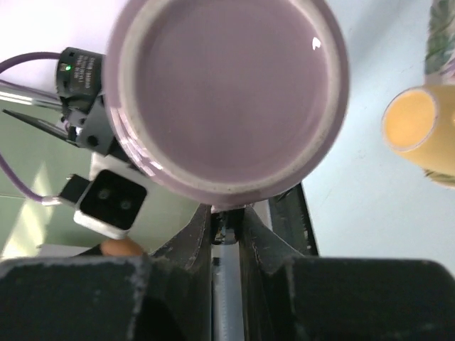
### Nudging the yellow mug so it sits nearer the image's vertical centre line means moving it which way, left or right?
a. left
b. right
a

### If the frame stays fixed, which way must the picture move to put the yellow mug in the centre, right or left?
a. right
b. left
b

